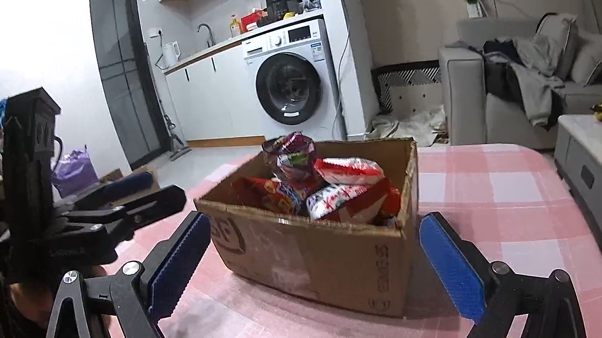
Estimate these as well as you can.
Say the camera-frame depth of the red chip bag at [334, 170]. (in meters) approximately 0.254 meters
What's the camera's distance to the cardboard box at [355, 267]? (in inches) approximately 6.8 inches
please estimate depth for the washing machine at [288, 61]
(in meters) approximately 1.718 meters
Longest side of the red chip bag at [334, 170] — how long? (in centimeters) approximately 6.7 centimeters
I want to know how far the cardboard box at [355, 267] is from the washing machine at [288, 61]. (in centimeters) approximately 169.8 centimeters
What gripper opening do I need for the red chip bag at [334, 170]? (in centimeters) approximately 2.7 centimeters
